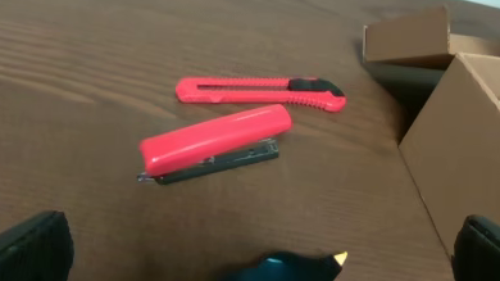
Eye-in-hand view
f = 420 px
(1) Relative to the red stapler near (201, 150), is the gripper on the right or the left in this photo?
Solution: Right.
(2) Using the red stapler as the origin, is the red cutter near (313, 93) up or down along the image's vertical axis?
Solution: Up.
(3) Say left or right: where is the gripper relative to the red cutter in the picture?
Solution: Left.
